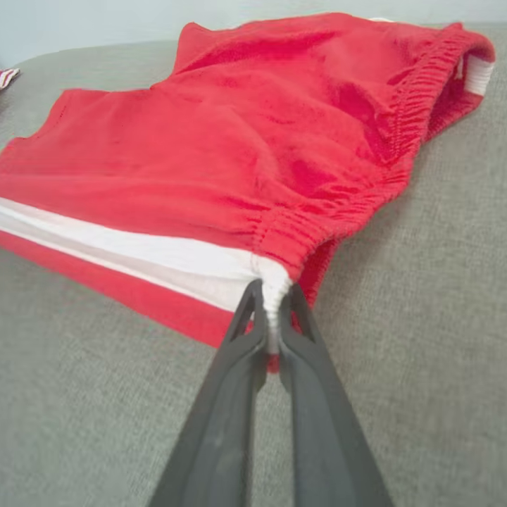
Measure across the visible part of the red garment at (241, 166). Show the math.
True size ≈ 23.8 cm
Opposite edges: (55, 269), (481, 36)
Size in pixels = sqrt((481 - 55)^2 + (269 - 36)^2) = 486 px
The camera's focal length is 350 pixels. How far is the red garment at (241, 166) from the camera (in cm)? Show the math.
Distance = focal length * true size / size in pixels = 350 * 23.8 / 486 = 17.1 cm
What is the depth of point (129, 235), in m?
0.157
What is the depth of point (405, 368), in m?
0.122
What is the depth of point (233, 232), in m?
0.137
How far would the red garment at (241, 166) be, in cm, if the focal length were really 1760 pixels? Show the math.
Distance = focal length * true size / size in pixels = 1760 * 23.8 / 486 = 86.2 cm
